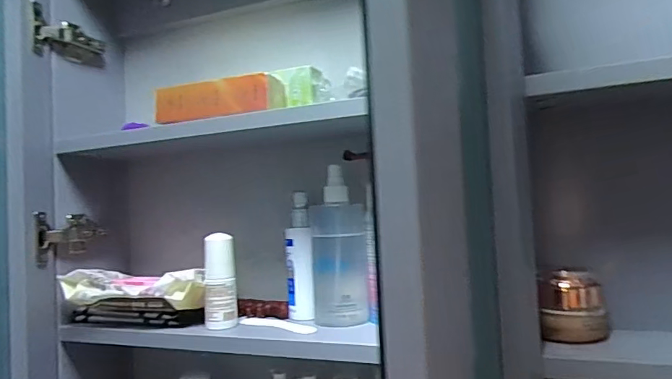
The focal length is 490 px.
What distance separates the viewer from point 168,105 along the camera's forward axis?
1.866 feet

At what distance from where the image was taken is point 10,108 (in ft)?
1.85

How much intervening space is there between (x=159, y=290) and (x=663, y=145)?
0.54 meters

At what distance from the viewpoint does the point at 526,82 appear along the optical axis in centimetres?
41.6

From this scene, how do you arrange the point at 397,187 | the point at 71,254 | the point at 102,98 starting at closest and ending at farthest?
the point at 397,187, the point at 71,254, the point at 102,98

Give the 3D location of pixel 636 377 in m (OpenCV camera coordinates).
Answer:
(0.242, 0.151, 0.395)

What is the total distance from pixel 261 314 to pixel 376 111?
1.494ft

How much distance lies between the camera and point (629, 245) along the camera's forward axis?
0.47 m

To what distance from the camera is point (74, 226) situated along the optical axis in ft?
2.10

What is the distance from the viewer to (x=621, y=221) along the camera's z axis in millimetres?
478

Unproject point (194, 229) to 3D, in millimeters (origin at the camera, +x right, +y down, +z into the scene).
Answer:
(-235, 66, 812)

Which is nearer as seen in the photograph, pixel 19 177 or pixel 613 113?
pixel 613 113

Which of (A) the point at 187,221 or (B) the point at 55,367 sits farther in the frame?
(A) the point at 187,221

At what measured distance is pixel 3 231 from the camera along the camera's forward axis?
1.850ft

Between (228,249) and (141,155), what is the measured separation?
0.26 m

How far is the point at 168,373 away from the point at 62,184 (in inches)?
11.48

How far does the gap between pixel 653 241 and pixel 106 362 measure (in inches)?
27.31

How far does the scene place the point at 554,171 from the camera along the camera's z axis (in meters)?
0.50

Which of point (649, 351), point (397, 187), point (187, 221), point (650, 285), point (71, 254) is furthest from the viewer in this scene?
point (187, 221)

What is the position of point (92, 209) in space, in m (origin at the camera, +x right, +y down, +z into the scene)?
(-0.342, 0.028, 0.692)

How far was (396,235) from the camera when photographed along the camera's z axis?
20.0cm

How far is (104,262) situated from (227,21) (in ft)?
1.37

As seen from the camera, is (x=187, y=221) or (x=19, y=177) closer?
(x=19, y=177)
